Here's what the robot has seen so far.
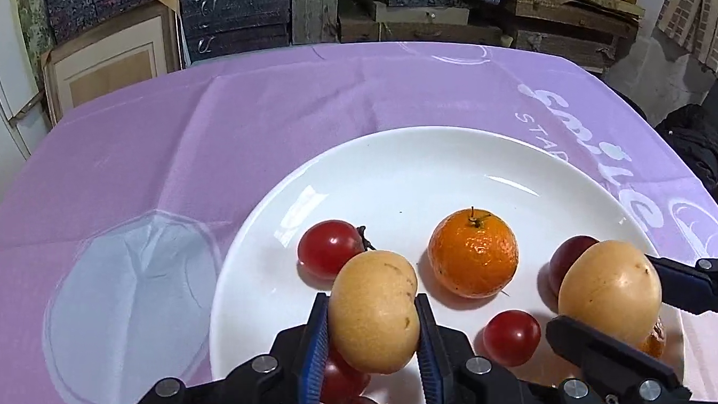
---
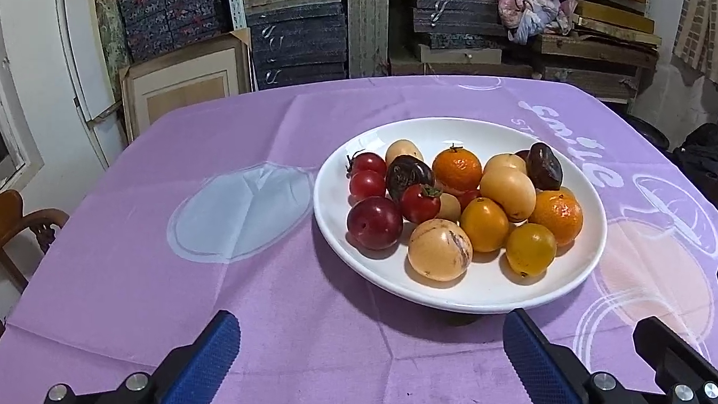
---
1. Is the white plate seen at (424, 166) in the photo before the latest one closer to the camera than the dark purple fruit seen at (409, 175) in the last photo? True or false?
true
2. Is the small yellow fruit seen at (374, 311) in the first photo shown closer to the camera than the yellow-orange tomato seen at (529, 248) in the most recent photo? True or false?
true
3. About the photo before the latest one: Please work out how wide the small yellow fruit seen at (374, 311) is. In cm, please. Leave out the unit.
2.9
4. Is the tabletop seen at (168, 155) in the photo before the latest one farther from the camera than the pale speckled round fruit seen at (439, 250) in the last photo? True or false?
true
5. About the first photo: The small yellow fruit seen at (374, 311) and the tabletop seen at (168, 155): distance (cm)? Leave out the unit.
27.2
